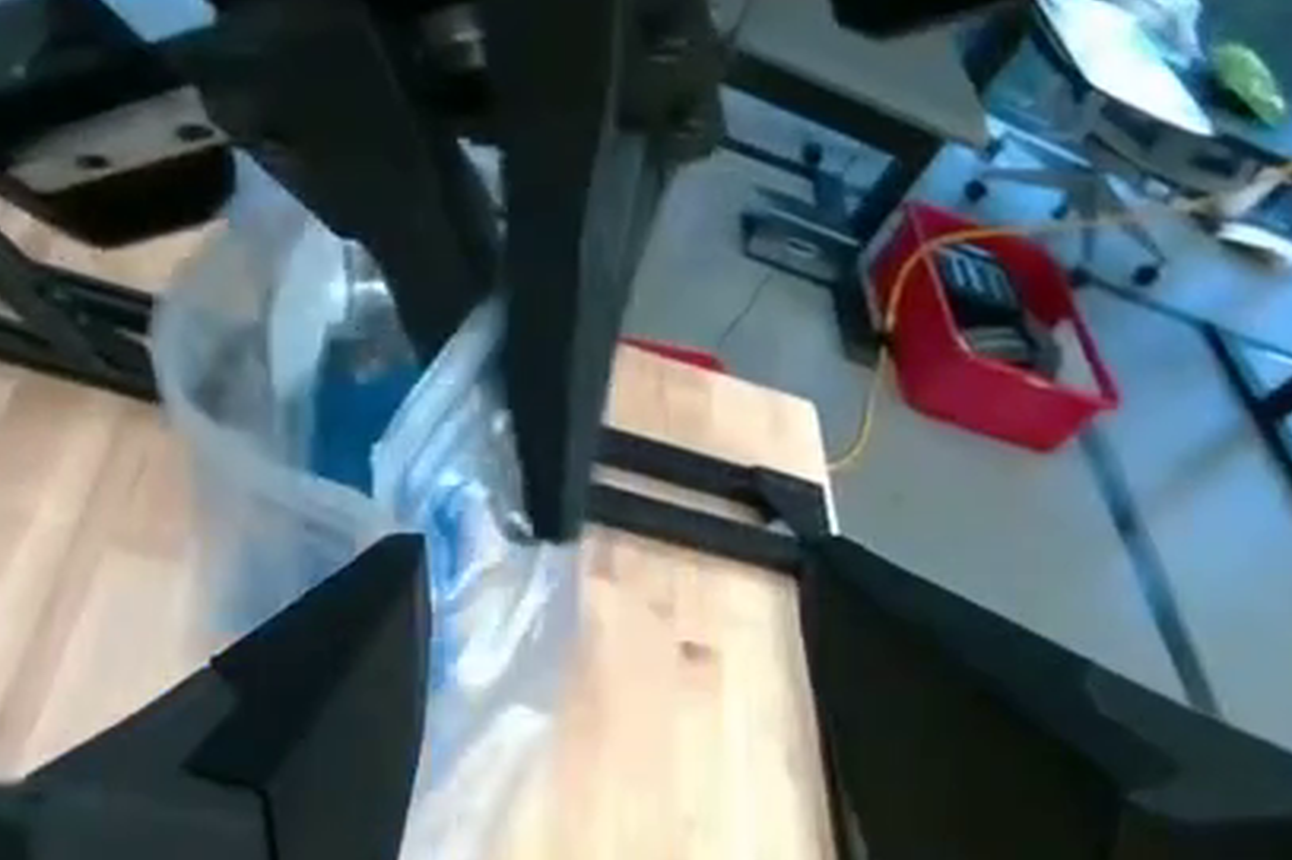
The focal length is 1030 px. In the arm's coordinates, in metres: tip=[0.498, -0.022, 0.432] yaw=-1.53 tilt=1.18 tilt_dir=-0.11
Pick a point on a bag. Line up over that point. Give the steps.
Bag: pixel (474, 547)
Where the gripper would land: below the picture
Offset right in the picture ~ -0.010 m
Offset up in the picture ~ 0.020 m
Picture right, in the arm's axes = (cos(yaw), sin(yaw)) = (cos(-1.53), sin(-1.53)) = (0.041, -0.999)
Picture up, in the arm's axes = (-sin(yaw), cos(yaw)) = (0.999, 0.041)
Move = offset right * picture right + offset up * picture up = -0.010 * (0.041, -0.999) + 0.020 * (0.999, 0.041) = (0.020, 0.011) m
Goal = tip + move = (0.498, -0.022) + (0.020, 0.011) = (0.518, -0.011) m
Length of the move = sqrt(0.020**2 + 0.011**2) = 0.023 m
Lined up already (within 0.02 m)? 0.023 >= 0.02, so no
